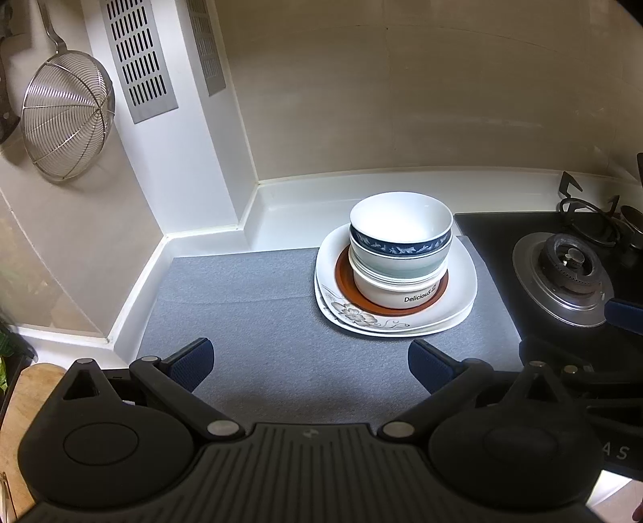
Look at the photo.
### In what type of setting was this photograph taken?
The photograph was taken at a kitchen counter.

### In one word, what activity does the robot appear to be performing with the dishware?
Stacking

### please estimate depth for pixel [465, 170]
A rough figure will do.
~500 mm.

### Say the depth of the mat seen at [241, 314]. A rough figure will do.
~385 mm.

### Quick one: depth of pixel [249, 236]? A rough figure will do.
~481 mm.

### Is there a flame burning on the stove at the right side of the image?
No, the visible burner is not lit.

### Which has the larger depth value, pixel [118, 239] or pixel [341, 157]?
Pixel [341, 157].

